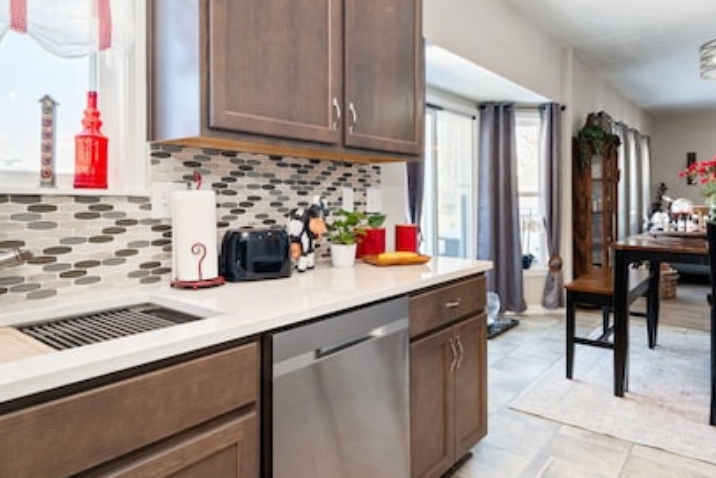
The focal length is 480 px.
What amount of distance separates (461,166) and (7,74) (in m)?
3.73

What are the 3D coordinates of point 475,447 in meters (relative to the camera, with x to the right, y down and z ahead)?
(0.55, 0.97, 2.29)

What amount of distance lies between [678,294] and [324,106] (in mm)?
5944

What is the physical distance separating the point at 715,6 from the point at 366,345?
411 centimetres

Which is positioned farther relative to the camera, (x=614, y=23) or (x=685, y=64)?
(x=685, y=64)

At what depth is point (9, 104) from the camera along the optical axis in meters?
1.38

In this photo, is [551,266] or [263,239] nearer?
[263,239]

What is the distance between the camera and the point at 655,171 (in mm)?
8701

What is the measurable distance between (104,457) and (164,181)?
3.15ft

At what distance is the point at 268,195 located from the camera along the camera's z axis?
6.40 feet

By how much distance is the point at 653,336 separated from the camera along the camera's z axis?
144 inches

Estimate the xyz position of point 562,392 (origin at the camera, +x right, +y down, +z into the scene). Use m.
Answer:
(1.21, 0.91, 2.88)

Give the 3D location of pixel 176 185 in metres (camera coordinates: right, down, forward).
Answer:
(-0.62, -0.19, 1.65)

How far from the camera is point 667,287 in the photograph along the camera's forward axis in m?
5.60

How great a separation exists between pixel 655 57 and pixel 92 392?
19.5ft

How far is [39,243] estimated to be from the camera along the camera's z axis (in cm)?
135

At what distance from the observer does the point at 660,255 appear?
9.33 feet

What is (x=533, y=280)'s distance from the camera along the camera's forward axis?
4842 mm

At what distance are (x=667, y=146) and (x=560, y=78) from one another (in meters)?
5.26

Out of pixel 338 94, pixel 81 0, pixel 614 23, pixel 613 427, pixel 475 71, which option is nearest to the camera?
pixel 81 0

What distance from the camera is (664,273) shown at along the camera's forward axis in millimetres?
5551

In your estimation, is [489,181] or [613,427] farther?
[489,181]

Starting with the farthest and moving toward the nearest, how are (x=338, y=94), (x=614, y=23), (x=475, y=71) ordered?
(x=614, y=23) → (x=475, y=71) → (x=338, y=94)
